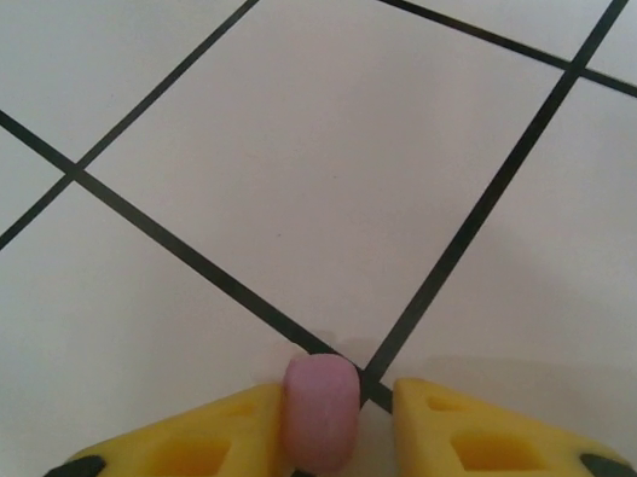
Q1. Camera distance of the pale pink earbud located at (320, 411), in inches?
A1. 3.5 inches

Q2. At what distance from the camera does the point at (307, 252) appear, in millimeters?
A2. 114 millimeters

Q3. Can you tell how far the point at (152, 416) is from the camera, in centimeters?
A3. 10.2 centimeters

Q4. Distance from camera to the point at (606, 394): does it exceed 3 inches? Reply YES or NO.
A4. YES

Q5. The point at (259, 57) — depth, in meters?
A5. 0.145 meters

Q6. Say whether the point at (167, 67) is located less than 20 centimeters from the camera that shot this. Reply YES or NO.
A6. YES

